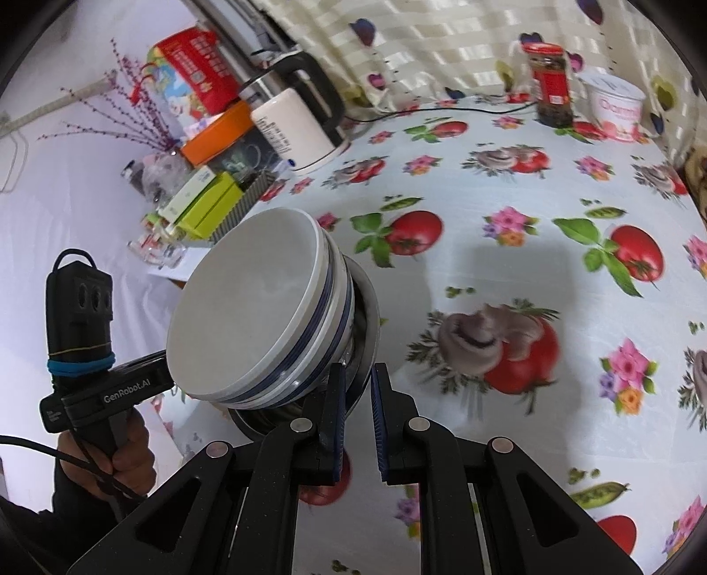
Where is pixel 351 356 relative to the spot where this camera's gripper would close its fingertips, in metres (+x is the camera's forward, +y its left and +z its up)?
(0.002, 0.002, 0.009)

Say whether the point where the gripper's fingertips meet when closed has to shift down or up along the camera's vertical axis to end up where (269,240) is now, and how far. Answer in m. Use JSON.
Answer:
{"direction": "up", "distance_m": 0.071}

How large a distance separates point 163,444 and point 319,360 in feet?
1.35

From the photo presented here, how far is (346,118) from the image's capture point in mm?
534

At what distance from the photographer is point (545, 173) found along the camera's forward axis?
234mm

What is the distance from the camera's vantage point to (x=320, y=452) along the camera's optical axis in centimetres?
6.9

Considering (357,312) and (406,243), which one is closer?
(357,312)

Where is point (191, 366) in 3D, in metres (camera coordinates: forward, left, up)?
(0.125, 0.087, -0.035)

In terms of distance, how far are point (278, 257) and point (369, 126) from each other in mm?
530

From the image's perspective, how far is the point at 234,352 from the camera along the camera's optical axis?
0.14 meters

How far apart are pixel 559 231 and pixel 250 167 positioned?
2.152 ft

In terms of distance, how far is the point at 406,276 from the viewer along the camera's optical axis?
0.843 ft

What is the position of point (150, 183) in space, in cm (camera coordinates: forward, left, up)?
(67.4, 69.0, 39.9)

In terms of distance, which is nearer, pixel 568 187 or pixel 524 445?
pixel 524 445

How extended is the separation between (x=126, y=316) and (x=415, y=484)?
1270 mm

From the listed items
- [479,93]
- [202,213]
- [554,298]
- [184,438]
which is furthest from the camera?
[202,213]

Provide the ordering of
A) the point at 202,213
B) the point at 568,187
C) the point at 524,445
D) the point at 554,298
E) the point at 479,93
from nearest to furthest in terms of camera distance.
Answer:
1. the point at 524,445
2. the point at 554,298
3. the point at 568,187
4. the point at 479,93
5. the point at 202,213

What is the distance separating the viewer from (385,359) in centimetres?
22.3

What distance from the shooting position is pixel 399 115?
1.609 ft

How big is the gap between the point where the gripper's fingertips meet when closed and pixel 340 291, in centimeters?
4.3

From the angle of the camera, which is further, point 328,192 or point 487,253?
point 328,192

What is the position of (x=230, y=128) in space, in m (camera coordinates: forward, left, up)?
(0.508, 0.293, 0.411)

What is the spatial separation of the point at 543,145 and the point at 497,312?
0.27 m

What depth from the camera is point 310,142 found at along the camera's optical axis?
457 mm

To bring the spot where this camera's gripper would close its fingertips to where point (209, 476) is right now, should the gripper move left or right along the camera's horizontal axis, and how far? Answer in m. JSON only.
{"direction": "left", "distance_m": 0.038}

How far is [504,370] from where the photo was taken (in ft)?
0.56

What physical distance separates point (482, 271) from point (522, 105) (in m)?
0.39
